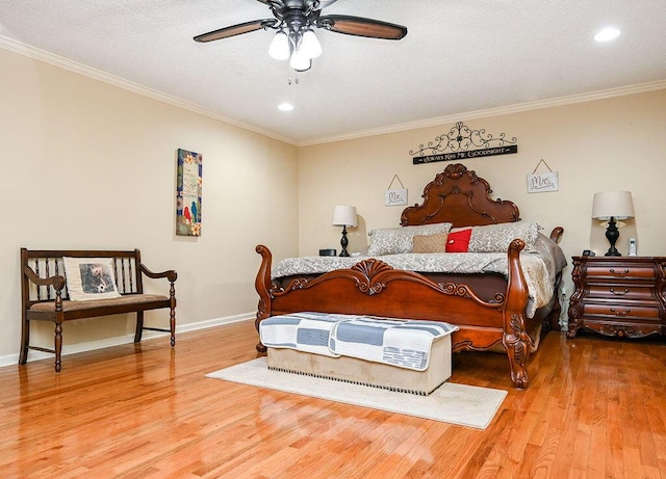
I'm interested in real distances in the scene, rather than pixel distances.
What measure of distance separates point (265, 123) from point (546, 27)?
10.9 ft

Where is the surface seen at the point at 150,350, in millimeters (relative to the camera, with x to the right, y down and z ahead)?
(-1545, 942, 3910)

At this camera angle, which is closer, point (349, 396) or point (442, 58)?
point (349, 396)

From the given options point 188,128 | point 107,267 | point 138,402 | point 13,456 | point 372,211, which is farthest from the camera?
point 372,211

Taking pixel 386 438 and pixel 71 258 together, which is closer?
pixel 386 438

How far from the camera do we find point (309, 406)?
2.41m

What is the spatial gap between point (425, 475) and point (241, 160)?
457 cm

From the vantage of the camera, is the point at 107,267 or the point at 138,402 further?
the point at 107,267

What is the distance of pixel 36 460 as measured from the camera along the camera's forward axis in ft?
5.86

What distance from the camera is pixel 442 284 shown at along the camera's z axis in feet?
9.95

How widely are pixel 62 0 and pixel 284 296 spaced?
249 centimetres

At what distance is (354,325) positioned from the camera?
280cm

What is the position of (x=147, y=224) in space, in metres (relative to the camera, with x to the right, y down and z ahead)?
(-1.79, -0.14, 4.46)

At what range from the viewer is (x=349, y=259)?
11.9 ft

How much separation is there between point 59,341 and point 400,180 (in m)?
4.06

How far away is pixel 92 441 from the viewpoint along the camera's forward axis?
6.49ft

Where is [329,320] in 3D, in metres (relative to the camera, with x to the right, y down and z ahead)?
(-0.02, 0.52, 2.98)

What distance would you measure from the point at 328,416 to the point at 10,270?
8.94 feet

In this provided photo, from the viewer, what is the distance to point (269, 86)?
4438 millimetres

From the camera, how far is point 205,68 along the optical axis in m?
3.99

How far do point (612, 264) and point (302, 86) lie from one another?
3300 mm

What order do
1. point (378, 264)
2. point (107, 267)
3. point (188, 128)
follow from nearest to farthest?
point (378, 264), point (107, 267), point (188, 128)

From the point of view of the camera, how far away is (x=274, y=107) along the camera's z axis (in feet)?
16.6
